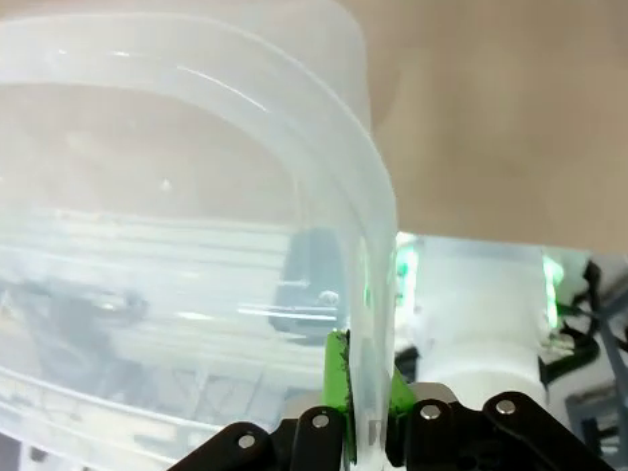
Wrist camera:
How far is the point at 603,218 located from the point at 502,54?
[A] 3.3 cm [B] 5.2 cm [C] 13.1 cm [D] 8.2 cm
C
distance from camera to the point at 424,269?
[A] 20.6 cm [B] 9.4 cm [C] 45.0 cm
C
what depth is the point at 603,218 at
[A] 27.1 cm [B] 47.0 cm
A
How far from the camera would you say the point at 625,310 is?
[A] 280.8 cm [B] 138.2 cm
B
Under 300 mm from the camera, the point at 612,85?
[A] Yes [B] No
A
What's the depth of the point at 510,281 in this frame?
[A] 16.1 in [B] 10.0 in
A
